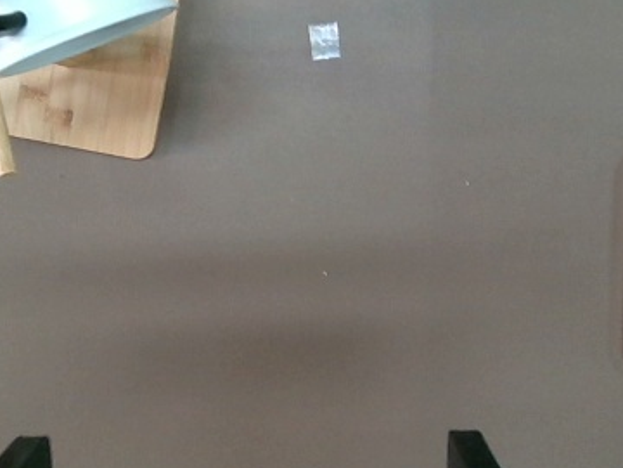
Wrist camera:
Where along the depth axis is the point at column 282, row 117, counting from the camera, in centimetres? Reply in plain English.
57.1 cm, roughly.
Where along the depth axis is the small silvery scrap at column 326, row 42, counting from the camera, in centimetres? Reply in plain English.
It's roughly 56.3 cm from the lens.
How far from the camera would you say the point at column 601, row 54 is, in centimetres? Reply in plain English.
Around 58.1 cm.
